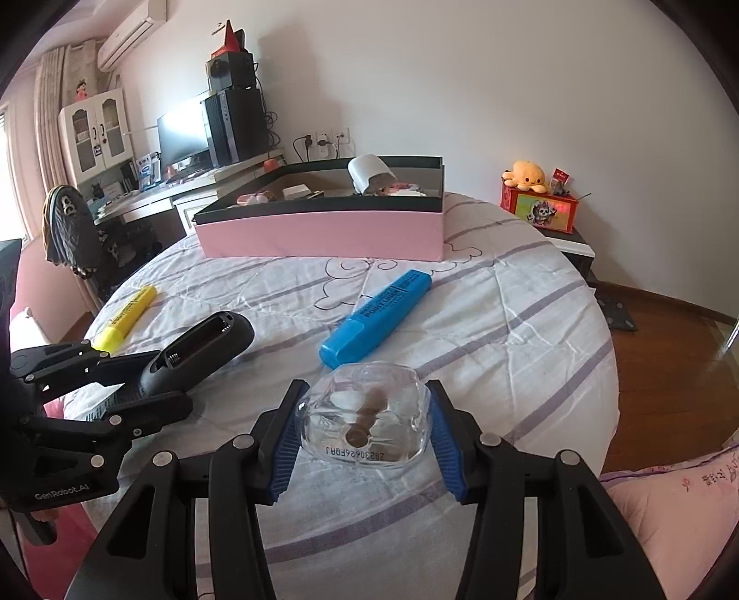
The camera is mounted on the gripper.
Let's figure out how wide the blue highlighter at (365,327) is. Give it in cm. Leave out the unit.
2.5

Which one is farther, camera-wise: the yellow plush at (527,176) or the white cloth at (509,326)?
yellow plush

